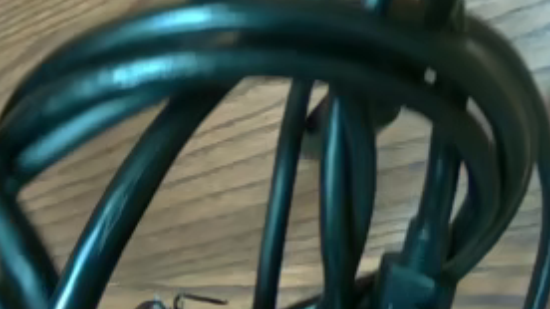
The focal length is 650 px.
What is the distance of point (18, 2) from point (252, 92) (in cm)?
15.7

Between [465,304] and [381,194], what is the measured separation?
4.1 cm

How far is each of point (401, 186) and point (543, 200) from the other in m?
0.043

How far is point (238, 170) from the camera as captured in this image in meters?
0.240

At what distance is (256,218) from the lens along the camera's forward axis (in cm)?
23.5

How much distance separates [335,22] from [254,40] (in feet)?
0.035

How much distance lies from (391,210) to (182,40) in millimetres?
138

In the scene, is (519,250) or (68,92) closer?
(68,92)

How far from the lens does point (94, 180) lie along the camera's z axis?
283 millimetres

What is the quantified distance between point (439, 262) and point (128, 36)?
0.196 feet

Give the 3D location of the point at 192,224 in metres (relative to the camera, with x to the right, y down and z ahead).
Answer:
(-0.031, 0.026, 0.251)

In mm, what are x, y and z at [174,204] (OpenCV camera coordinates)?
(-39, 19, 256)

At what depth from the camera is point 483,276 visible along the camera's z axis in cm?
18.9

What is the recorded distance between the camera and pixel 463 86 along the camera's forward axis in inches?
3.50

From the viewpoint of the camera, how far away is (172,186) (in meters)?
0.258

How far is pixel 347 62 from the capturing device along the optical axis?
0.272 feet

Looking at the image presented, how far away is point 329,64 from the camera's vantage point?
3.22 inches

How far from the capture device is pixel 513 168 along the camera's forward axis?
10.2cm

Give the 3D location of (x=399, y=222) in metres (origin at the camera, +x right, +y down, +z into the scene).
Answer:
(0.039, 0.021, 0.204)
